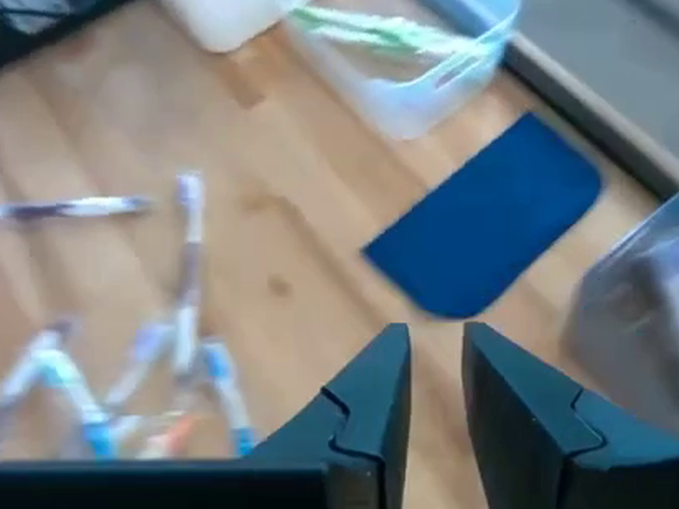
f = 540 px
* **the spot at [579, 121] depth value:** 43.4 cm
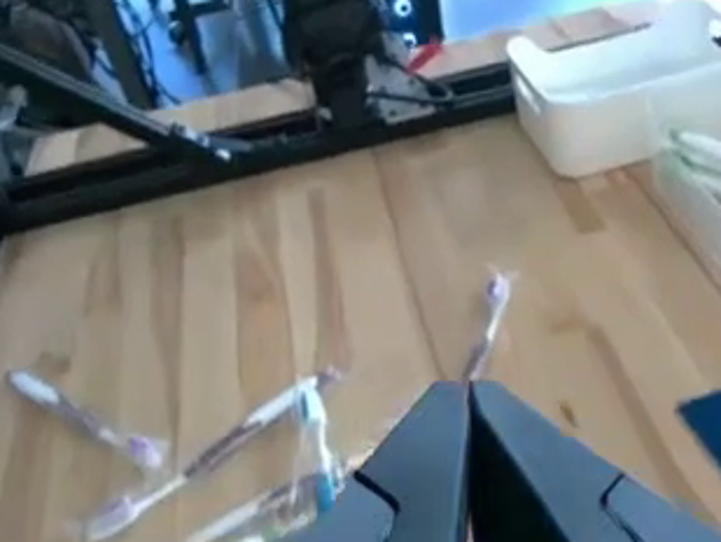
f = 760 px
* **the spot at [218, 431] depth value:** 52.7 cm
